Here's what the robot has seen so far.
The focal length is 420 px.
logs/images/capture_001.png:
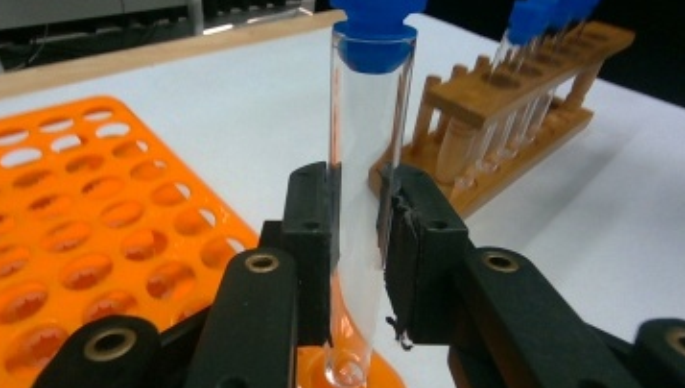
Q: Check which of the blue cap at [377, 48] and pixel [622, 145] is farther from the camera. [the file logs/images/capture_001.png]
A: Between the blue cap at [377, 48] and pixel [622, 145], the one lying at greater depth is pixel [622, 145].
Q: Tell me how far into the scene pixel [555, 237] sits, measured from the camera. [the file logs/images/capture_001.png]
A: From the lens, pixel [555, 237] is about 10.8 inches away.
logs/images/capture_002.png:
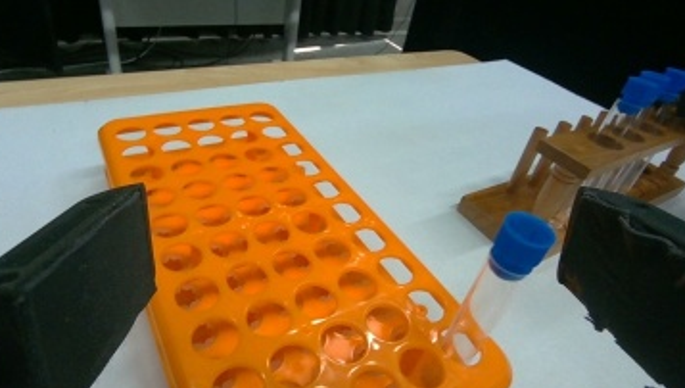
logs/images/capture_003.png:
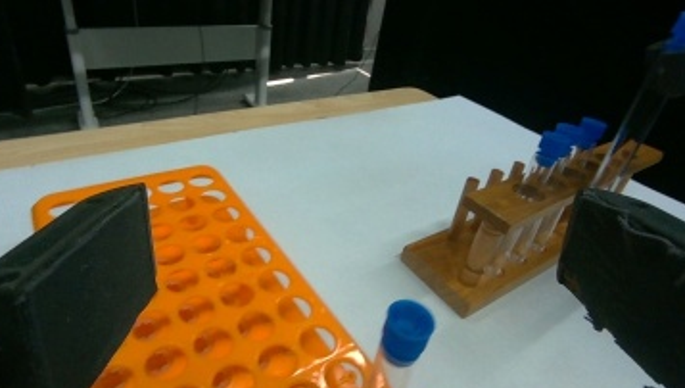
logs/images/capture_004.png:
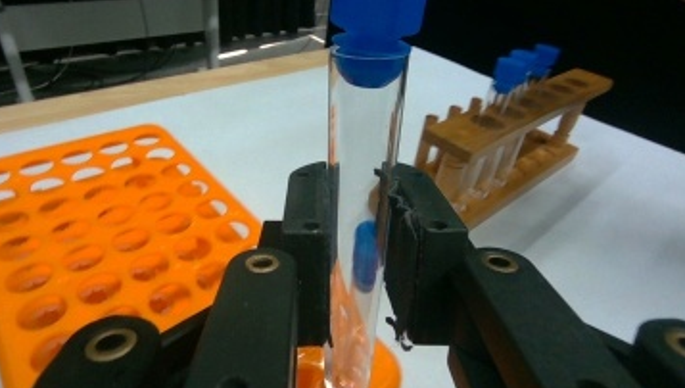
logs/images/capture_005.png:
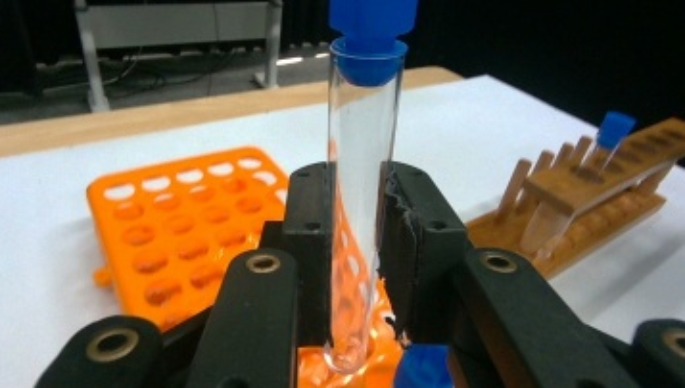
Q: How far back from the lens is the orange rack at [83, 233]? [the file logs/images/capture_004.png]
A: The orange rack at [83, 233] appears at a camera distance of 8.0 inches.
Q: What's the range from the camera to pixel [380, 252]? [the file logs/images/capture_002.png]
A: The range from the camera to pixel [380, 252] is 8.4 inches.
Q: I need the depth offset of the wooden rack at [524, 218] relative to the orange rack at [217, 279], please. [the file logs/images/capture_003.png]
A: The depth of the wooden rack at [524, 218] exceeds that of the orange rack at [217, 279] by 1.4 inches.
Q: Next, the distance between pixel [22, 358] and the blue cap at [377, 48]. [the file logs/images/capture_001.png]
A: The distance of pixel [22, 358] from the blue cap at [377, 48] is about 5.7 inches.
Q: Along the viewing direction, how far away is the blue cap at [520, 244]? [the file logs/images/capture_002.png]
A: Along the camera's viewing axis, the blue cap at [520, 244] is 5.2 inches out.
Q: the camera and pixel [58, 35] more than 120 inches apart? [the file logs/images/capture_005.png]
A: Nope
